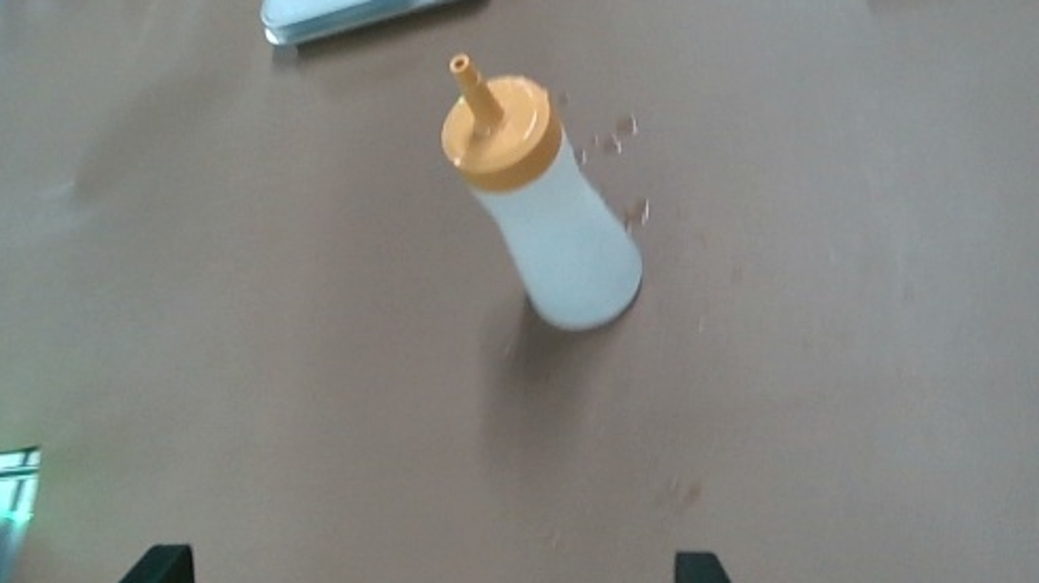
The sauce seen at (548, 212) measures 5 centimeters across.
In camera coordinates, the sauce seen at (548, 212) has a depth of 39 centimeters.
